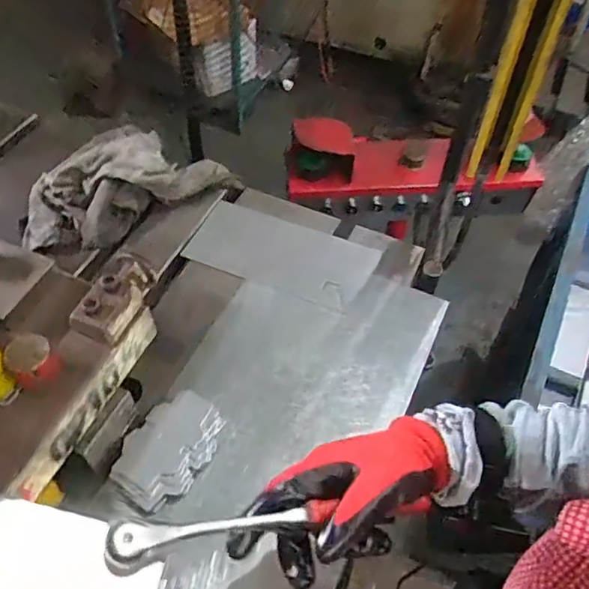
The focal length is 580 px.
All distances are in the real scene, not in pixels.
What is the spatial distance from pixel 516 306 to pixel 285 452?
62.99 inches

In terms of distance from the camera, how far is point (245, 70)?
257.7 centimetres

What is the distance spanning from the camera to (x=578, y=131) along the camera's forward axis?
154.1cm

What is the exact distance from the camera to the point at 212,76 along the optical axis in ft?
8.613

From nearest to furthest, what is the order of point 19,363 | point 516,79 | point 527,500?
point 527,500, point 19,363, point 516,79

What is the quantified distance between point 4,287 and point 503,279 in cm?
185.4

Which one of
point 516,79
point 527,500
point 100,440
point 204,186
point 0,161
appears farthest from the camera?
point 0,161

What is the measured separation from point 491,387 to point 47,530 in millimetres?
1838

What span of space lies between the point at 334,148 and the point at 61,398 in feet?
2.801

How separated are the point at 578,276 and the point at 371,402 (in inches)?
43.69

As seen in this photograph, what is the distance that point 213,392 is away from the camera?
0.668 m

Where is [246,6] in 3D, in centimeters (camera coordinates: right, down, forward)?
(-21.0, -125.2, 251.9)

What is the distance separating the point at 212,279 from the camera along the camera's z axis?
2.596 ft

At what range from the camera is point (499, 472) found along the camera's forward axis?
426 millimetres

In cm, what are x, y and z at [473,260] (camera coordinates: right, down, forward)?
(63.8, -12.2, 206.8)

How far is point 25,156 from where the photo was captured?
1.036 meters

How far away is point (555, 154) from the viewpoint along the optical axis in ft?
5.026

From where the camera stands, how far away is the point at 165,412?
63.8 cm

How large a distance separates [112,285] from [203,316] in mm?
221

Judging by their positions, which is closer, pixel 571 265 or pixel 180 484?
pixel 180 484

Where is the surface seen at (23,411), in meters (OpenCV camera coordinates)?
(-0.248, 0.107, 0.530)

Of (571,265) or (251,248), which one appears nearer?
(251,248)

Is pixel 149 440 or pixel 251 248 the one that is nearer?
pixel 149 440
